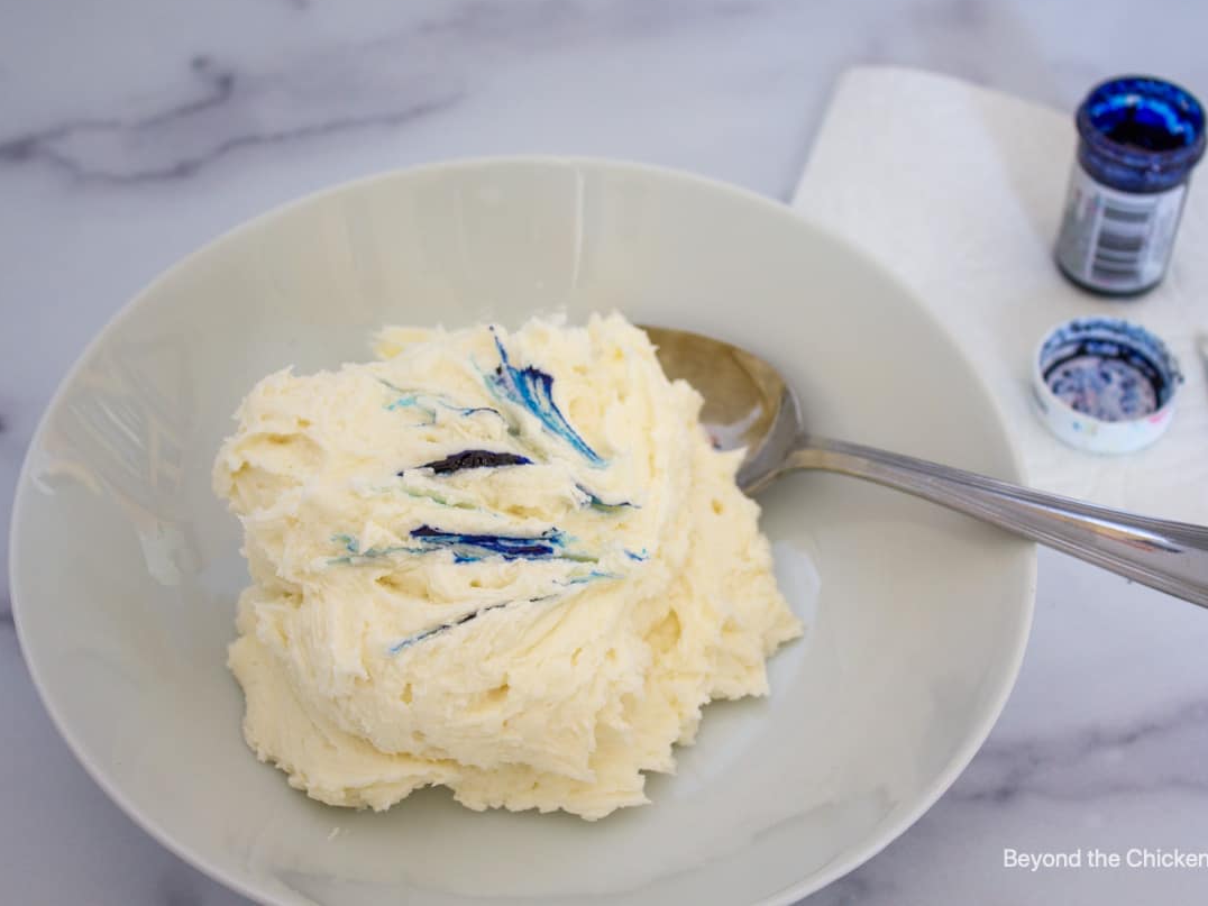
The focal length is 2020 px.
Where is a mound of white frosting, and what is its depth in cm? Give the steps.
Position in the image: (490, 569)
Edges: (250, 569), (768, 569)
Size in the image = 768 - 250 = 518 px
Actual size ≈ 9.9 cm
Distance from the camera = focal length × actual size / size in the image = 2020 × 9.9 / 518 = 38.6 cm
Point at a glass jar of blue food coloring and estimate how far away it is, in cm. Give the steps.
Position in the image: (1127, 184)
Edges: (1100, 292), (1154, 79)
Size in the image = √((1154 - 1100)² + (292 - 79)²) = 220 px
Actual size ≈ 5.0 cm
Distance from the camera = focal length × actual size / size in the image = 2020 × 5.0 / 220 = 45.9 cm
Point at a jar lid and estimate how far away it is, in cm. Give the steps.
Position in the image: (1105, 385)
Edges: (1033, 362), (1173, 408)
Size in the image = √((1173 - 1033)² + (408 - 362)²) = 147 px
Actual size ≈ 3.3 cm
Distance from the camera = focal length × actual size / size in the image = 2020 × 3.3 / 147 = 45.3 cm
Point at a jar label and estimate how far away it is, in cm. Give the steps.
Position in the image: (1117, 234)
Edges: (1059, 231), (1174, 238)
Size in the image = √((1174 - 1059)² + (238 - 231)²) = 115 px
Actual size ≈ 2.7 cm
Distance from the camera = focal length × actual size / size in the image = 2020 × 2.7 / 115 = 47.4 cm
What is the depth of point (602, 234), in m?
0.447
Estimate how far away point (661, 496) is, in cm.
39.4
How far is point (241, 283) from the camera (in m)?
0.430
